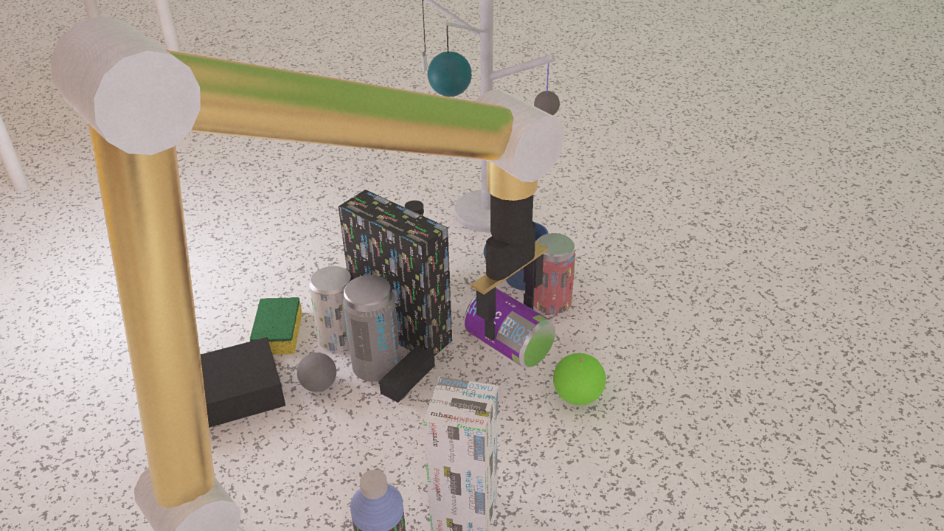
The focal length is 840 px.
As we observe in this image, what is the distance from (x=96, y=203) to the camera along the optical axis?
63.88 inches

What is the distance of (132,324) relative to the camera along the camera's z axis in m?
0.745

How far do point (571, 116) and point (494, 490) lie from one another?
3.434ft

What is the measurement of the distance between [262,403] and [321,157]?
0.701 m

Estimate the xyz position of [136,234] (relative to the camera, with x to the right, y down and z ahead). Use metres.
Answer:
(-0.274, -0.026, 0.689)

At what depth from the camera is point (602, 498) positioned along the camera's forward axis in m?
1.074

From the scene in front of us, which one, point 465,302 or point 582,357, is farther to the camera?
point 465,302

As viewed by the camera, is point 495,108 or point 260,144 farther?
point 260,144

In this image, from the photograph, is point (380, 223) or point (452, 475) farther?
point (380, 223)

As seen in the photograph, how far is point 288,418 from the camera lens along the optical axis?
3.895ft

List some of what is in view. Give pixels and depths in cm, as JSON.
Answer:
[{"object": "block", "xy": [406, 374], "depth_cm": 121.7}, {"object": "jar", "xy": [556, 274], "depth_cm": 129.6}]

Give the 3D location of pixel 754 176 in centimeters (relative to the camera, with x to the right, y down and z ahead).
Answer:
(55.8, -17.6, 166.8)

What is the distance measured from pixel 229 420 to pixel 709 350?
71.2 cm

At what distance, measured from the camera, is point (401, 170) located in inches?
67.04

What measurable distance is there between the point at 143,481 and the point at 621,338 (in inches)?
28.33

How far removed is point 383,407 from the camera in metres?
1.201

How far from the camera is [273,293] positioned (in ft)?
4.603

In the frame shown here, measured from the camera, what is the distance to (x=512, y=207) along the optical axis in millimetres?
1014
